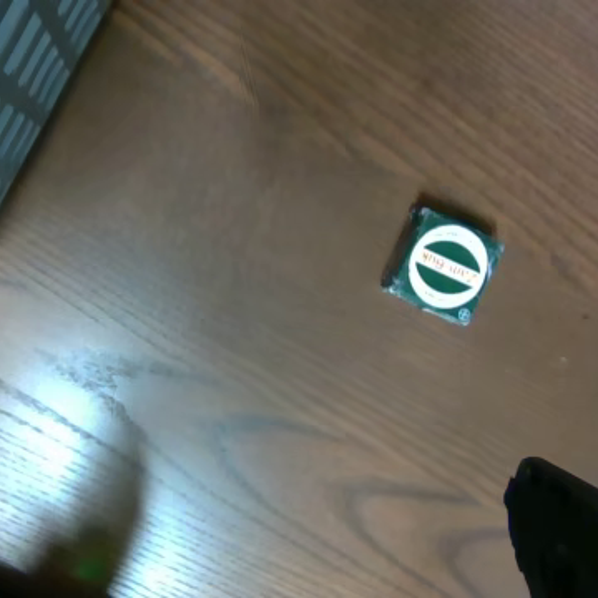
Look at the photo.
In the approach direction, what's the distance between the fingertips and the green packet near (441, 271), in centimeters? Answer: approximately 26.3 cm
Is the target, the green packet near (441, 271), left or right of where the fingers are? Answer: right
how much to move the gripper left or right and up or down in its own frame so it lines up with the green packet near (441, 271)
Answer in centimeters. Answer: 13.3 cm right, 7.0 cm down
